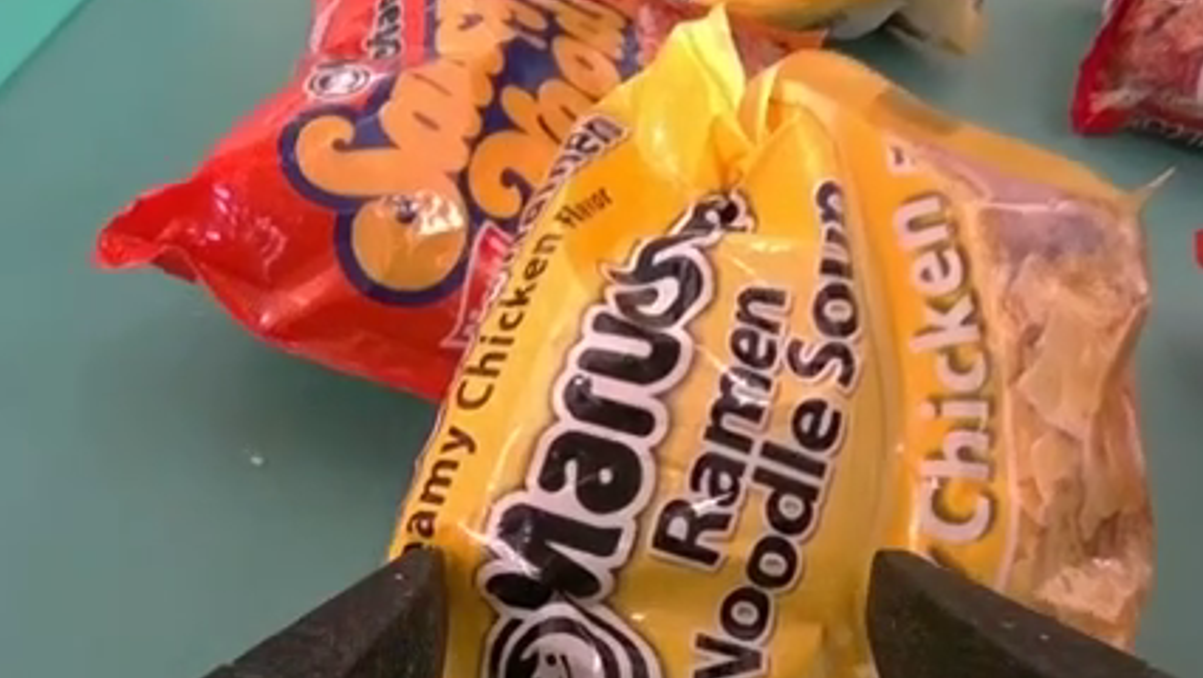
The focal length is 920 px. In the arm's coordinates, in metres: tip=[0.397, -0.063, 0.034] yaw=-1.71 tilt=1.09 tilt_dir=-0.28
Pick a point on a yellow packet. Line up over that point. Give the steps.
Yellow packet: pixel (800, 478)
Spot straight below the gripper: (662, 589)
Error right in the image ≈ 0.012 m
Error up in the image ≈ 0.008 m
Image right, in the arm's axes = (cos(yaw), sin(yaw)) = (cos(-1.71), sin(-1.71)) = (-0.139, -0.990)
Image up, in the arm's axes = (-sin(yaw), cos(yaw)) = (0.990, -0.139)
Move = error right × image right + error up × image up = 0.012 × (-0.139, -0.990) + 0.008 × (0.990, -0.139) = (0.006, -0.013) m
Goal = tip + move = (0.397, -0.063) + (0.006, -0.013) = (0.403, -0.076) m
Length of the move = √(0.006² + (-0.013)²) = 0.014 m
Lined up to begin with (within 0.02 m)? 0.014 < 0.02, so yes
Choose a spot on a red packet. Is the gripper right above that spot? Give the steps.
Red packet: pixel (430, 153)
Spot straight below the gripper: (662, 589)
Error right in the image ≈ -0.036 m
Error up in the image ≈ 0.072 m
Image right, in the arm's axes = (cos(yaw), sin(yaw)) = (cos(-1.71), sin(-1.71)) = (-0.139, -0.990)
Image up, in the arm's axes = (-sin(yaw), cos(yaw)) = (0.990, -0.139)
Move = error right × image right + error up × image up = -0.036 × (-0.139, -0.990) + 0.072 × (0.990, -0.139) = (0.076, 0.026) m
Goal = tip + move = (0.397, -0.063) + (0.076, 0.026) = (0.473, -0.037) m
Length of the move = √(0.076² + 0.026²) = 0.080 m
Lined up (within 0.02 m)? 0.080 ≥ 0.02, so no
